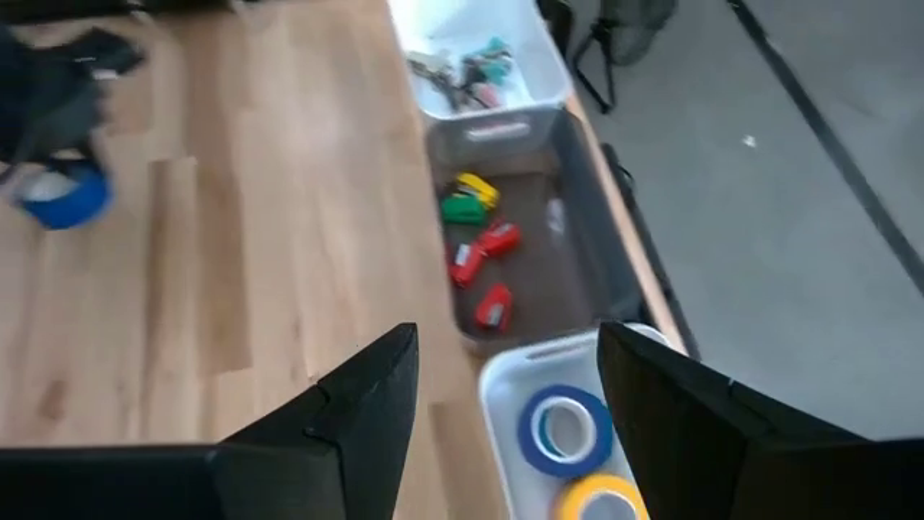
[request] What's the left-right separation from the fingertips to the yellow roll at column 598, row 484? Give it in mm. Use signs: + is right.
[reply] 74
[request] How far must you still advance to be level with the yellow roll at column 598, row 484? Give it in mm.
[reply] 137
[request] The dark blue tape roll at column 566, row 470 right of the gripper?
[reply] yep
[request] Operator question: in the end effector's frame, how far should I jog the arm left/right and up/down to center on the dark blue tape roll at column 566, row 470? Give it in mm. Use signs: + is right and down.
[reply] 58, 199
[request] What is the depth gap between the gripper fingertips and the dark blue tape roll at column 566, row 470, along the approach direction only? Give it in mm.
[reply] 160
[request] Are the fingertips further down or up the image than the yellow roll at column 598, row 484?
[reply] up
